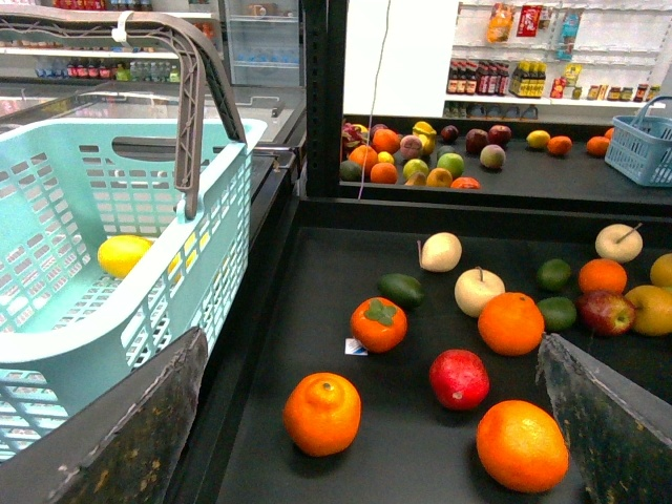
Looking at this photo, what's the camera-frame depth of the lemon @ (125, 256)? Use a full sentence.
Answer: The z-distance from the camera to the lemon @ (125, 256) is 20.5in.
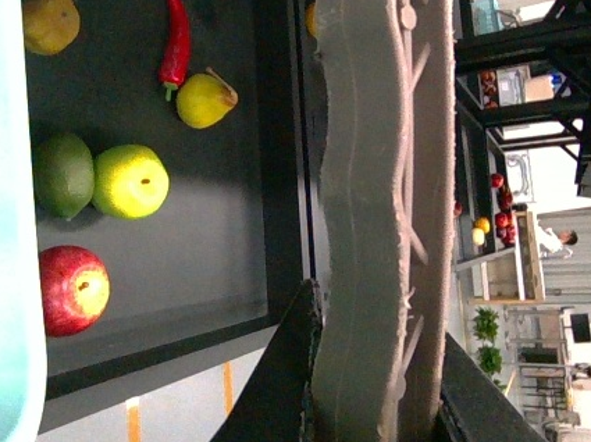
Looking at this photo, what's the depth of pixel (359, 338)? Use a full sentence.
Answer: The z-distance from the camera to pixel (359, 338) is 2.7in.
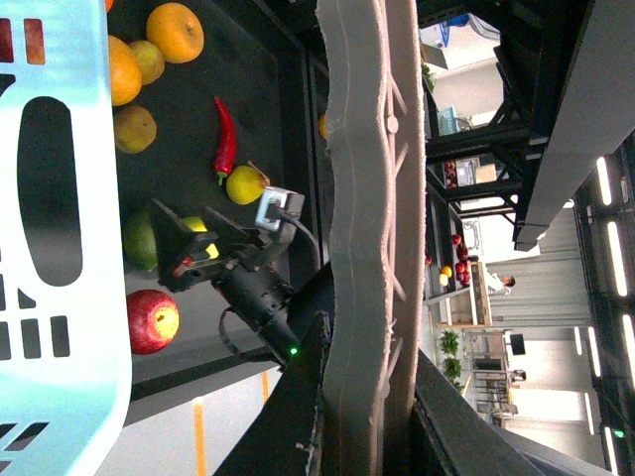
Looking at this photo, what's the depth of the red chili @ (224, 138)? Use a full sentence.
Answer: The z-distance from the camera to the red chili @ (224, 138) is 28.6in.
